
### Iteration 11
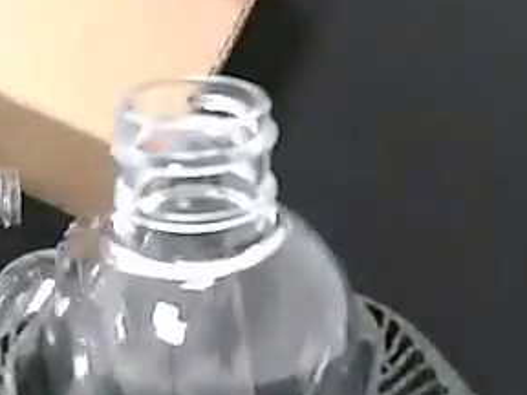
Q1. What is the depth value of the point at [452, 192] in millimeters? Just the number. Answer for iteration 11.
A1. 315

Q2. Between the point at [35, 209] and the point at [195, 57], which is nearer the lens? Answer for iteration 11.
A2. point at [35, 209]


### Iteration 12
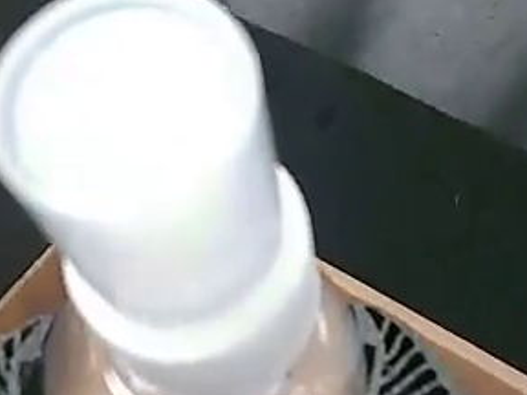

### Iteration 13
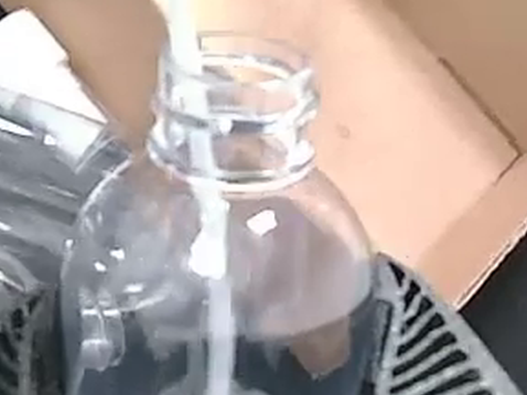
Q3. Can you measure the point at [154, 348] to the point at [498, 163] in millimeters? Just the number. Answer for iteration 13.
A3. 235

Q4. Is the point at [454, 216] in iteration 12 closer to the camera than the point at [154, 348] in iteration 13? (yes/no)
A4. No

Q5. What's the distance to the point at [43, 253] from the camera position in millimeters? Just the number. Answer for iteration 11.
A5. 267

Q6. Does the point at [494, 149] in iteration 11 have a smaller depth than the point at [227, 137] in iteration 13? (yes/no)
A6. No

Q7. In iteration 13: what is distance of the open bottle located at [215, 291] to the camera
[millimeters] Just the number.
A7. 110

